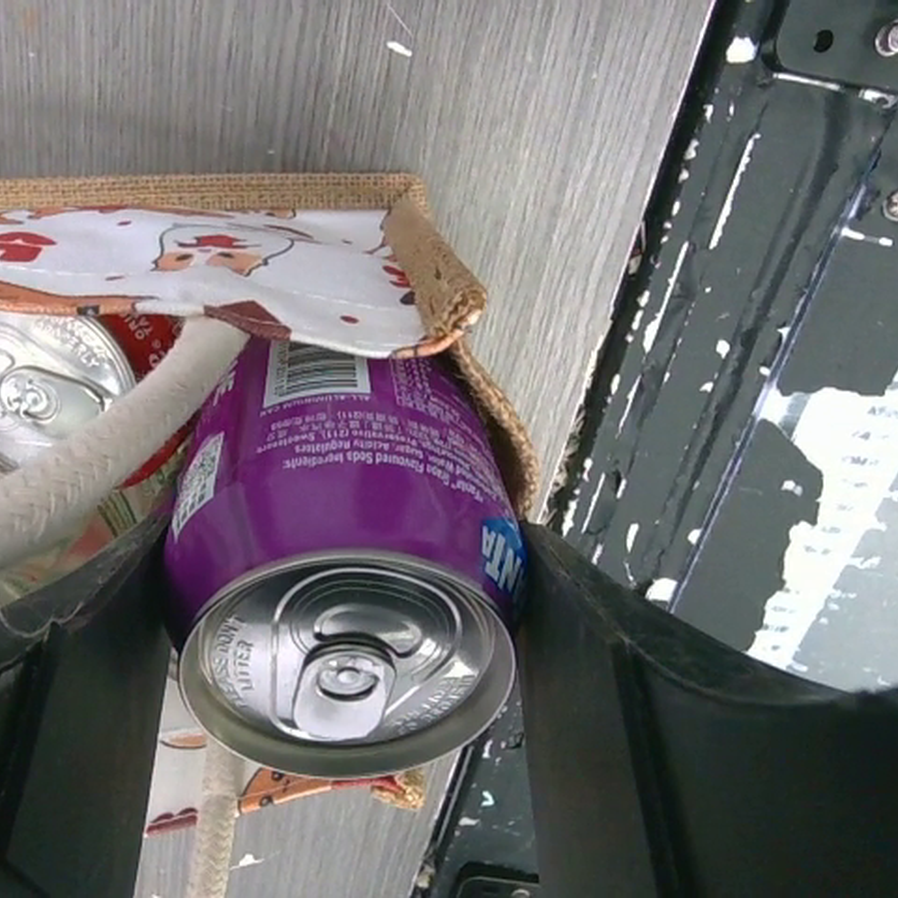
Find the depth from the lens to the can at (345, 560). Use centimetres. 10.3cm, roughly.
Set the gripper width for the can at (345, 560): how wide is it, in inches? Somewhere near 2.3in.
